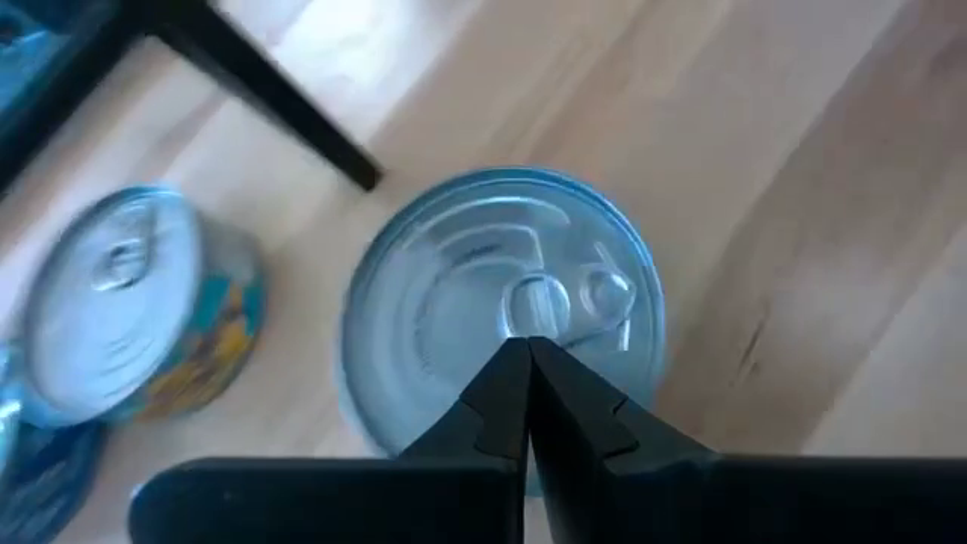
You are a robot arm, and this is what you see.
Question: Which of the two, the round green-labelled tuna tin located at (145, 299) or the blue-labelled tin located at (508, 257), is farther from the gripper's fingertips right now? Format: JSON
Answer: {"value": "round green-labelled tuna tin"}

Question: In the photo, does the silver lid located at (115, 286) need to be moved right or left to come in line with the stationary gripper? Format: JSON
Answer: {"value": "right"}

